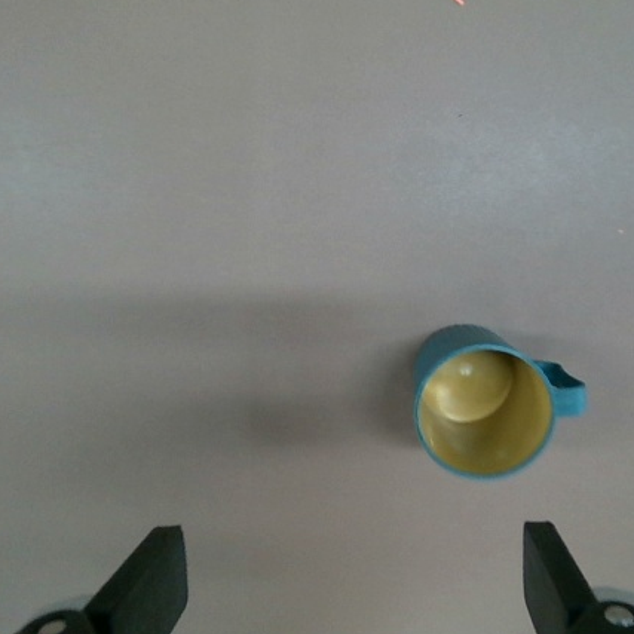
From the end effector fingertips to the cup at pixel 489,403 it is 0.26 metres.
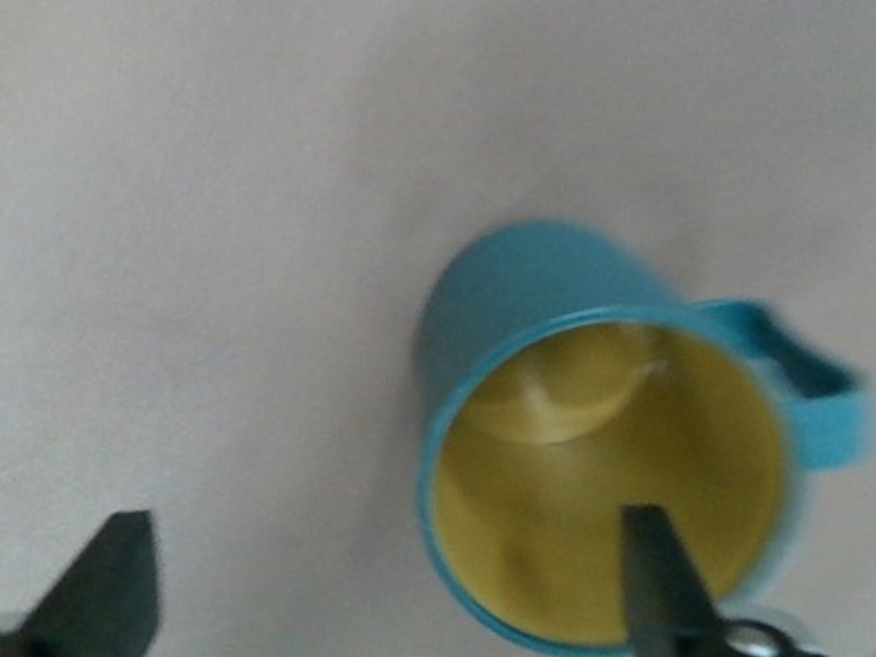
From the end effector fingertips to the handle at pixel 829,400 it is 0.13 metres.
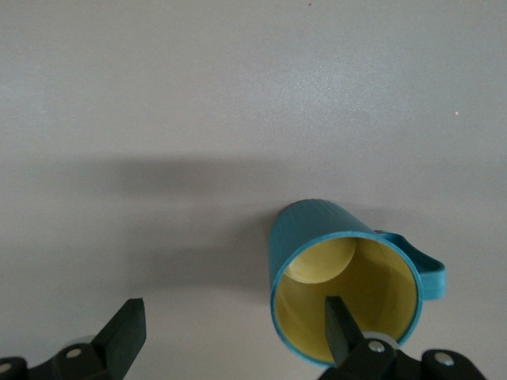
From the end effector fingertips to the handle at pixel 430,268 it is 0.11 metres.
